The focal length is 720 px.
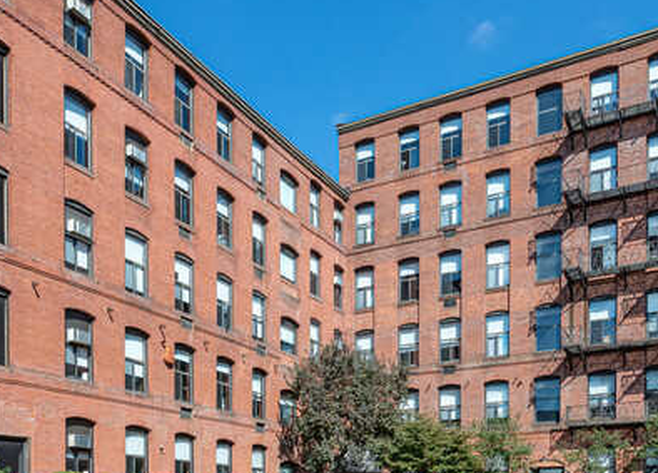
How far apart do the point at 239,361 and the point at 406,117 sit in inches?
730

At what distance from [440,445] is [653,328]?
38.1ft

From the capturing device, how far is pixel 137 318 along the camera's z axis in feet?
84.9

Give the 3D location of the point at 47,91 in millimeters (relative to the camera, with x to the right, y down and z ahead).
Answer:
(-9015, -4627, 23585)

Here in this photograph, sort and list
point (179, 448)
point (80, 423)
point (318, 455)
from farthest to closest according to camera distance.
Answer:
point (318, 455) → point (179, 448) → point (80, 423)

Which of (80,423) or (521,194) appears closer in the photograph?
(80,423)

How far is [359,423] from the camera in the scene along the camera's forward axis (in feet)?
106

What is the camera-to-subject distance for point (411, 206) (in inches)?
1636

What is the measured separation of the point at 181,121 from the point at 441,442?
1784cm

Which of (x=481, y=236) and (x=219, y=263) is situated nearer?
(x=219, y=263)

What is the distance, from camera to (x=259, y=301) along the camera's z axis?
34.3 meters

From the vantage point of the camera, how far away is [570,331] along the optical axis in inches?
1381

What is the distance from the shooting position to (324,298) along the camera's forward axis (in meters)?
40.2

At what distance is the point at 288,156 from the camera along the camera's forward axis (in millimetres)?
38181

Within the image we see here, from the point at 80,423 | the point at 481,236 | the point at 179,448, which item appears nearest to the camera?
the point at 80,423

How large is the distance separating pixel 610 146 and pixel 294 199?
16222 mm

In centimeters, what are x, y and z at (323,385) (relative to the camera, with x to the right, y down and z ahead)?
(-27, 695, 3335)

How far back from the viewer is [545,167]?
124 ft

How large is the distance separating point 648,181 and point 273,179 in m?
18.1

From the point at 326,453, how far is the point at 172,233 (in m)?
12.2

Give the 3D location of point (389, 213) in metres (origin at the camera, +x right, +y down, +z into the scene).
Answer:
(3.54, -1.33, 42.05)

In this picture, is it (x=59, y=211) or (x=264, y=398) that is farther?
(x=264, y=398)

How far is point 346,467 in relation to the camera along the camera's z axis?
33410mm
